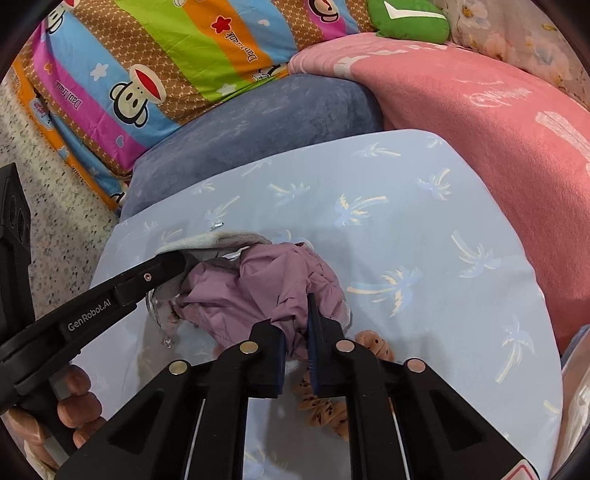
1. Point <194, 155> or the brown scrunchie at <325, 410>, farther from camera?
point <194, 155>
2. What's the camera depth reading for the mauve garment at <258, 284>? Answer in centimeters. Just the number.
13.3
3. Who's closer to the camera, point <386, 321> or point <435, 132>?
point <386, 321>
